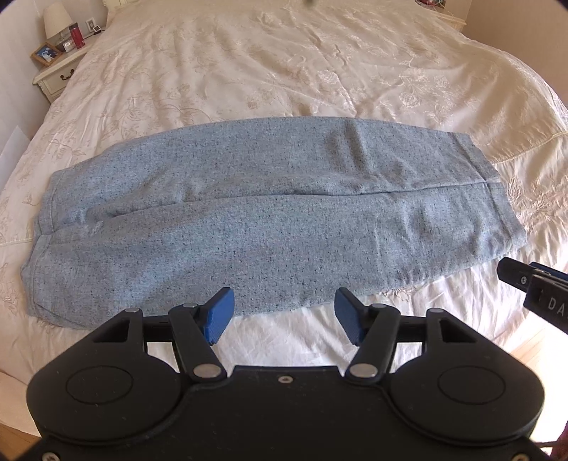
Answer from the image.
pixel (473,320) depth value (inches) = 12
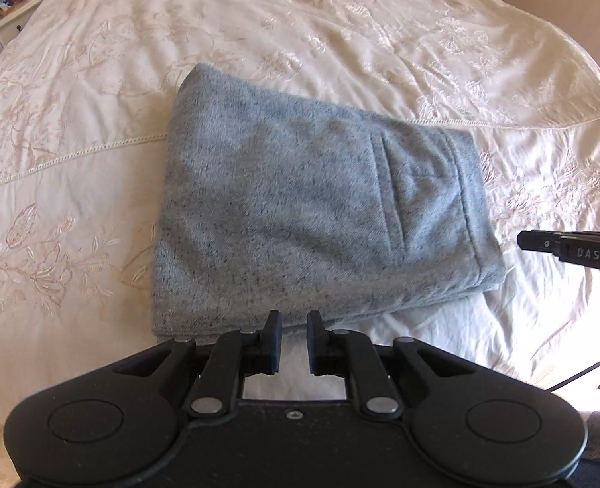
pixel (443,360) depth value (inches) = 3
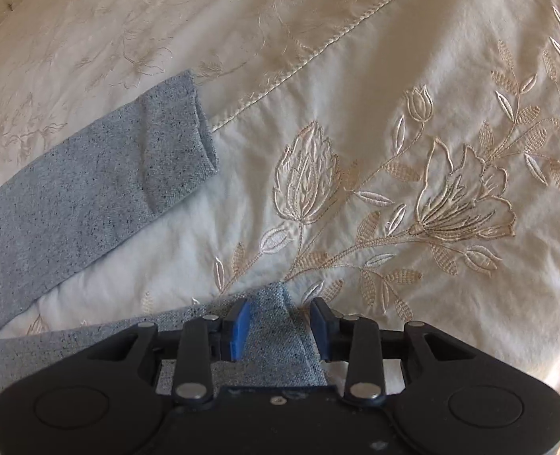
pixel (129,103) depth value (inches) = 10
